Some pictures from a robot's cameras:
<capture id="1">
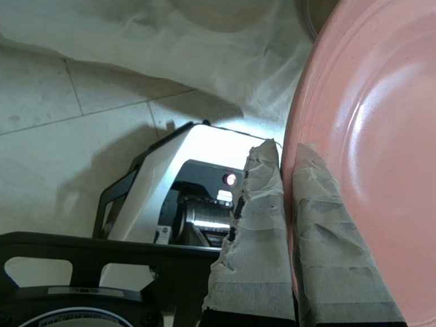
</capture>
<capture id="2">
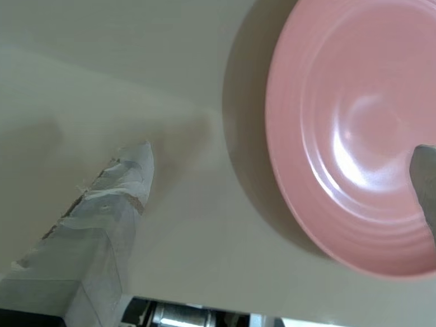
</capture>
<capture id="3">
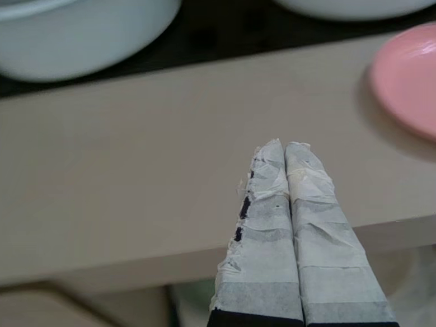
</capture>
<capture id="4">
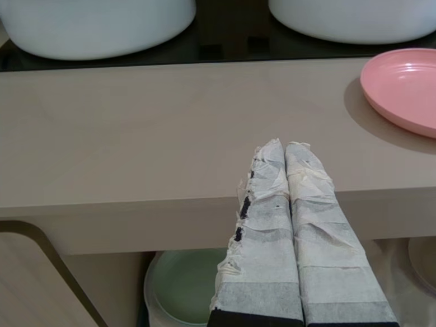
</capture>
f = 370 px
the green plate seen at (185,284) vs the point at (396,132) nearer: the point at (396,132)
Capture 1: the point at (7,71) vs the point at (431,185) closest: the point at (431,185)
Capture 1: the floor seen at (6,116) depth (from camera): 0.99 metres
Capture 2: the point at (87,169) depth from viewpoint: 0.19 metres
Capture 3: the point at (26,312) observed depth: 0.43 metres
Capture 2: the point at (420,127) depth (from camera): 0.23 metres
